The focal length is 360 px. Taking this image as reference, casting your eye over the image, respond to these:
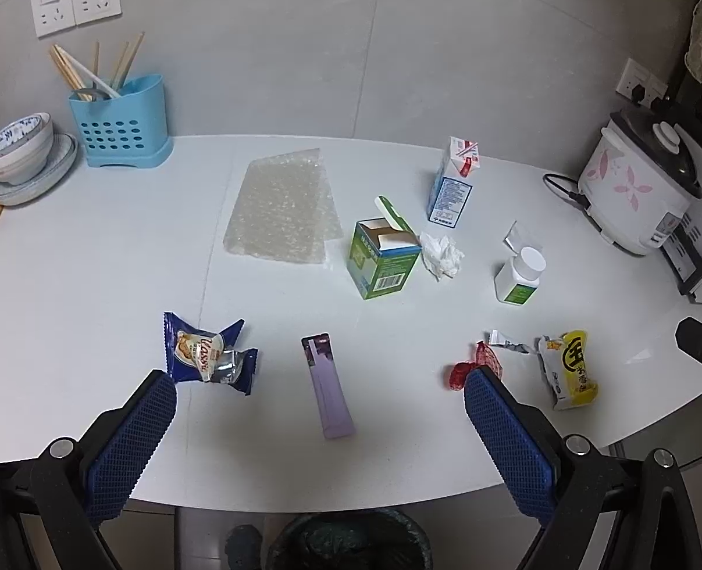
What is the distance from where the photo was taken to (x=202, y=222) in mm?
426

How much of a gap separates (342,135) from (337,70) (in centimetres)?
12.5

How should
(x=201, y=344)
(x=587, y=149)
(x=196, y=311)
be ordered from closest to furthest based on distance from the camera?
(x=201, y=344)
(x=196, y=311)
(x=587, y=149)

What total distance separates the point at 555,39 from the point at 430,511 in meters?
1.277

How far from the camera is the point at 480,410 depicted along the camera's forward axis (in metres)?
0.098

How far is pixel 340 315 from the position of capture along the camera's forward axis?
37.8 centimetres

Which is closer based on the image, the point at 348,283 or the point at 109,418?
the point at 109,418

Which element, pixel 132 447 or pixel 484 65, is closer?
pixel 132 447

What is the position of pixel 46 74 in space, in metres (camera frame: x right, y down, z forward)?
(-0.506, -0.360, 0.359)

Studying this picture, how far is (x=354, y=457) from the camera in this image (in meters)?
0.291

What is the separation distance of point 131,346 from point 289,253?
20.9cm

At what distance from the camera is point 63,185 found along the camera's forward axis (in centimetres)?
43.1

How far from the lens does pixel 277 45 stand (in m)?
0.440

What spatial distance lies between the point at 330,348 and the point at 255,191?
0.255m

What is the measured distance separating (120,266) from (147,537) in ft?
2.155

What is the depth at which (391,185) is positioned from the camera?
531 mm

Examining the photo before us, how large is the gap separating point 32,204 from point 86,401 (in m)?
0.378

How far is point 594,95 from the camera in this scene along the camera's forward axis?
51.8cm

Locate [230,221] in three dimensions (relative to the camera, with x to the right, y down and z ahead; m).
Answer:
(-0.152, -0.081, 0.432)

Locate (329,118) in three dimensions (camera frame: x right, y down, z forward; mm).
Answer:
(-32, -279, 557)

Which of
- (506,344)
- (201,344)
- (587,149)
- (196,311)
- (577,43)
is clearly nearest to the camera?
(201,344)

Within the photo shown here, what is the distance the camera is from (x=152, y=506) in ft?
2.072

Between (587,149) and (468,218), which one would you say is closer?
(468,218)
